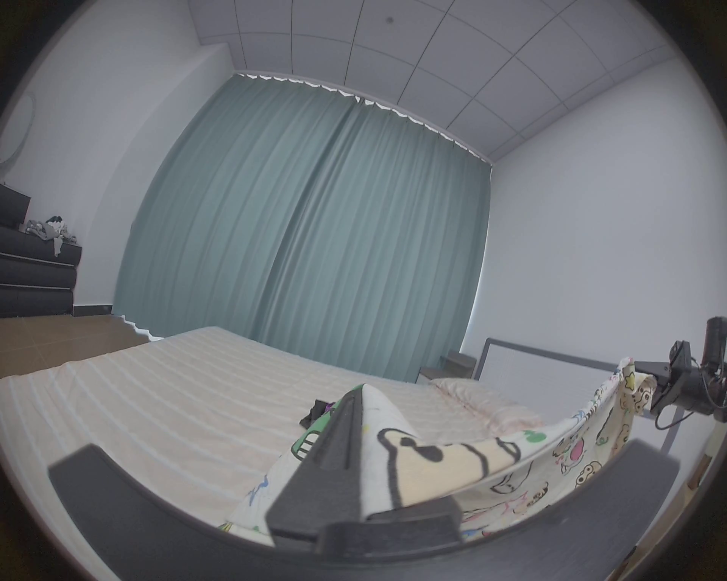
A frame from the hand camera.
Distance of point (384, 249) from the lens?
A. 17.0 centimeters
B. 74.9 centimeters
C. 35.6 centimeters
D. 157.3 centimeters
D.
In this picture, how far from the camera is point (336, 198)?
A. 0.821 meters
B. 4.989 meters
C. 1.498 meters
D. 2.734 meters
C.
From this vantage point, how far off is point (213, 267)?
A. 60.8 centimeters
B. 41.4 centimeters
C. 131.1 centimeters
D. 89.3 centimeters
C.
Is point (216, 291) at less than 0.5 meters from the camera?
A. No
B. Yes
A.
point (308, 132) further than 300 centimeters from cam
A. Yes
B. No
B.
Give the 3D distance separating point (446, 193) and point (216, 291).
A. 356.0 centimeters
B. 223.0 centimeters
B.
